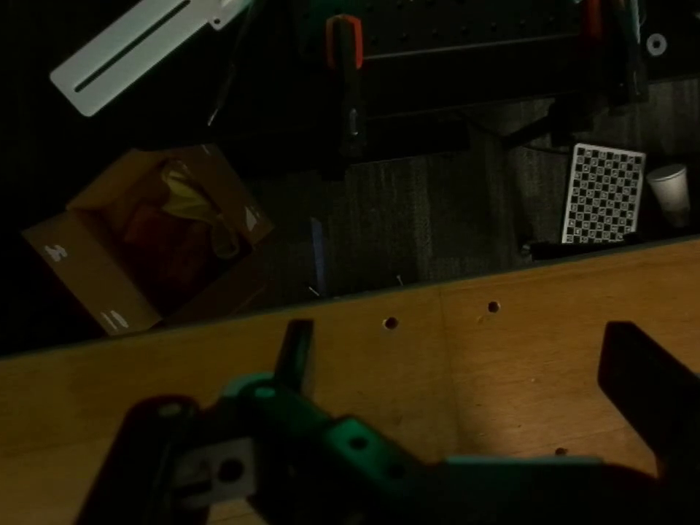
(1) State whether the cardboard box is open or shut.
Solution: The cardboard box is open.
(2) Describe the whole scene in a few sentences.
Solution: A dark gripper with green parts is seen above a wooden surface with a few drilled holes. Beyond the wood, a cardboard box, a black-and-white checkered board and a pale cup can be seen in a dim area with a dark floor. A slotted metal piece and a clamp with orange-red edges are near the top.
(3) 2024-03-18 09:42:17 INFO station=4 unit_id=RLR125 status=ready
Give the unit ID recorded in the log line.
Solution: RLR125
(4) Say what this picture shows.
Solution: It shows a dimly lit workspace viewed from above, with a gripper over a wooden surface and various items beyond its edge.
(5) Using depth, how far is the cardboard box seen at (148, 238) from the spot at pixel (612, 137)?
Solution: Roughly 1.21m
